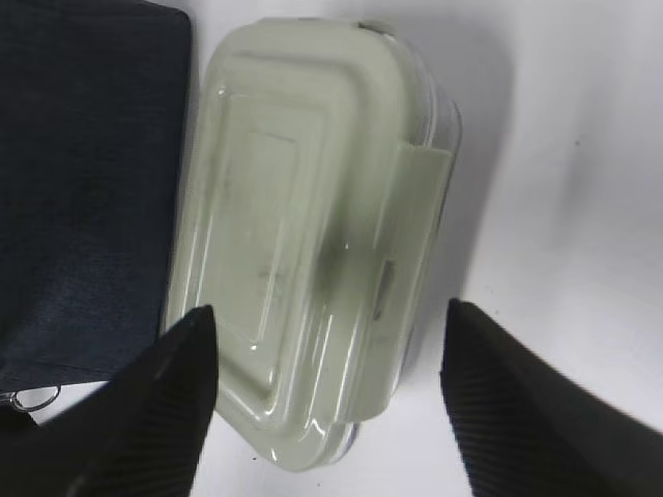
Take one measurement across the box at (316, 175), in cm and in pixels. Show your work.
Physical span ≈ 15.1 cm
Opposite edges: (251, 446), (353, 22)
Span in the image = √((353 - 251)² + (446 - 22)²) = 436 px
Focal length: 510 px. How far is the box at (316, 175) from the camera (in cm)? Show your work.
Depth = focal length × physical span / span in the image = 510 × 15.1 / 436 = 17.7 cm
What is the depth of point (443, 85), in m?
0.199
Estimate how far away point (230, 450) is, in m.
0.299
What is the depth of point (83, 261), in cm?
27.7
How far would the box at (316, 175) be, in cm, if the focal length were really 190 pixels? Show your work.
Depth = focal length × physical span / span in the image = 190 × 15.1 / 436 = 6.6 cm
